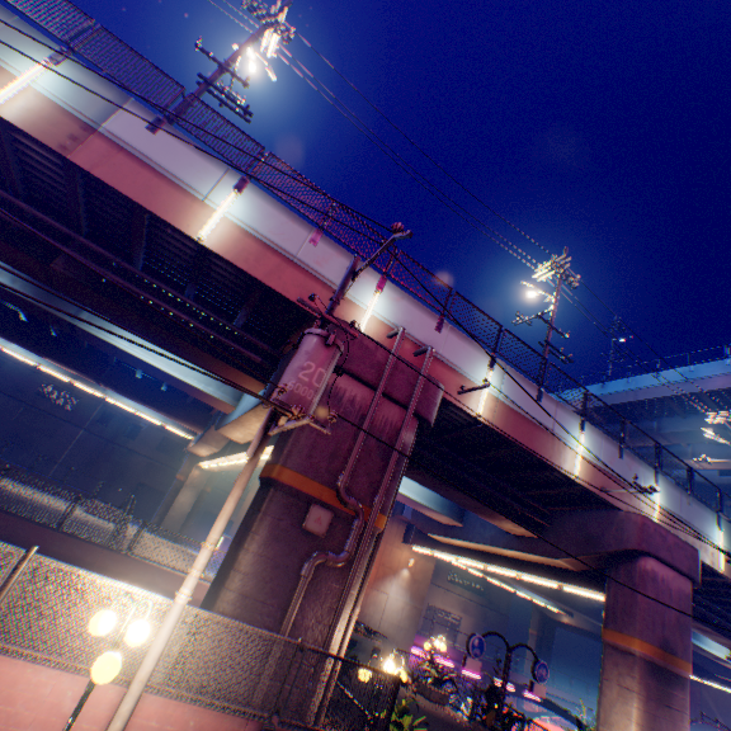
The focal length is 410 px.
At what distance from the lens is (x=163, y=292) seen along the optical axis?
13.3 meters

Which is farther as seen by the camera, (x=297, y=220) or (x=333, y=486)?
(x=297, y=220)

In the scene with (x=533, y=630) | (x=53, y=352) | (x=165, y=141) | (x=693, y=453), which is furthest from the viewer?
(x=533, y=630)

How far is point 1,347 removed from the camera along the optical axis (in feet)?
96.6

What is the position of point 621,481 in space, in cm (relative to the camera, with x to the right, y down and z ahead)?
(1048, 475, 1652)

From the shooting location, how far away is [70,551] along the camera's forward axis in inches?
582

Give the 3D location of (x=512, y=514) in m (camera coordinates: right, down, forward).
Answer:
(6.47, 6.55, 17.90)

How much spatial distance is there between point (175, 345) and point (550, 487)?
15.6 m

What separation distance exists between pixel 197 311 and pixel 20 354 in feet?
80.7

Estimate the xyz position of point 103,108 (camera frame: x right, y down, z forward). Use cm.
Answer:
(-664, -653, 1030)

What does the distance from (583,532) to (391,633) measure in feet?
55.9

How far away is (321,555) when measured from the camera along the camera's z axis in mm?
9317

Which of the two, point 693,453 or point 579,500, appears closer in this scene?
point 579,500

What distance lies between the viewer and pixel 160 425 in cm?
4610

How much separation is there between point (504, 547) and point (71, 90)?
2314 centimetres

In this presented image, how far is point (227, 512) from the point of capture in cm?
727

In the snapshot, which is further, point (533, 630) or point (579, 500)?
point (533, 630)

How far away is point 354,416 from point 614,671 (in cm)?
1324

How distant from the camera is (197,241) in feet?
35.2

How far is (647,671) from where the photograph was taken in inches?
540

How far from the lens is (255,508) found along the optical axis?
384 inches

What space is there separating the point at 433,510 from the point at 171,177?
19.9 metres

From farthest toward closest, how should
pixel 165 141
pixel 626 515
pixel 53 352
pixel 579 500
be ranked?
pixel 53 352
pixel 579 500
pixel 626 515
pixel 165 141
